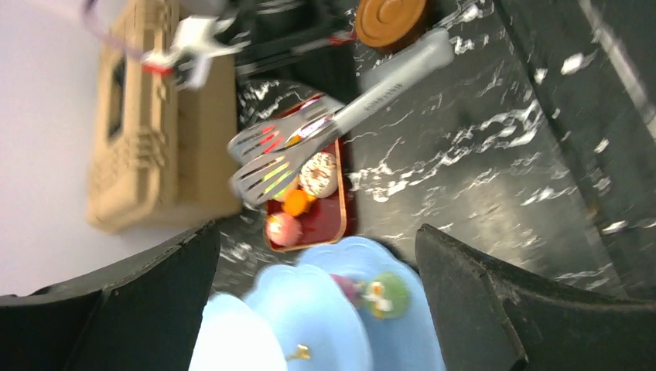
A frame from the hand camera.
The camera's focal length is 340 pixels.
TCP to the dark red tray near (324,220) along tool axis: 21.0 centimeters
